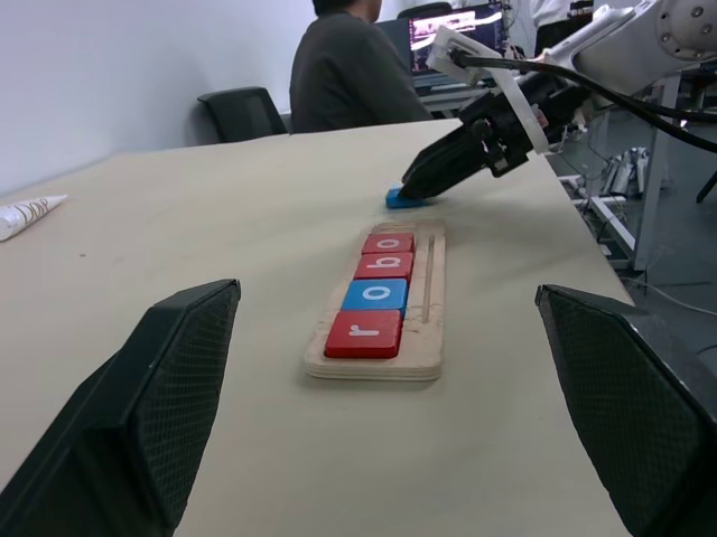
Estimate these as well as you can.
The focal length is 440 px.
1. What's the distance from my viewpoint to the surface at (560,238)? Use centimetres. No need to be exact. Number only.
28
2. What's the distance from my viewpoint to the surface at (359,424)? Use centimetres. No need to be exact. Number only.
17
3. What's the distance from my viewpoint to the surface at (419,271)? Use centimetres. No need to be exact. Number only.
26
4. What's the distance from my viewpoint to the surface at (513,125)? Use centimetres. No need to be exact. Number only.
31
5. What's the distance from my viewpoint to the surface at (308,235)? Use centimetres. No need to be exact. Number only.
35
